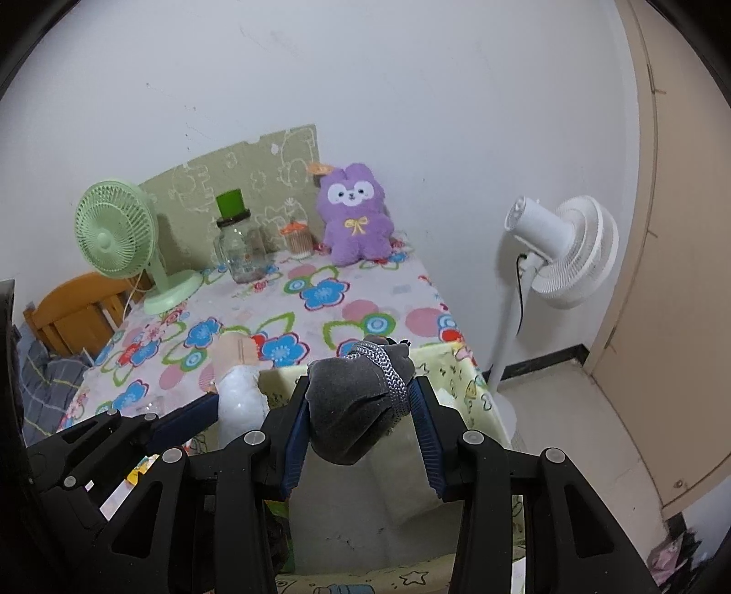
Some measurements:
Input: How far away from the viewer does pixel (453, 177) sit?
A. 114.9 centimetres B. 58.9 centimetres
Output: B
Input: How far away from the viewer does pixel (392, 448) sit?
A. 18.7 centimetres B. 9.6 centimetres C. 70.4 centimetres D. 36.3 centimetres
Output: A
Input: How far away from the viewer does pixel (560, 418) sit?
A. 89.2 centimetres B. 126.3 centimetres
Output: A
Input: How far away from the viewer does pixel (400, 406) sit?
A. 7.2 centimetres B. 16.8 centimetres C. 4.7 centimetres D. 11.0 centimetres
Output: D
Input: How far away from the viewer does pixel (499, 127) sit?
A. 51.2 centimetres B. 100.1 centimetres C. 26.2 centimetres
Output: A
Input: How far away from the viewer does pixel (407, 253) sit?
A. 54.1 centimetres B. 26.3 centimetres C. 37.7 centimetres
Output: A
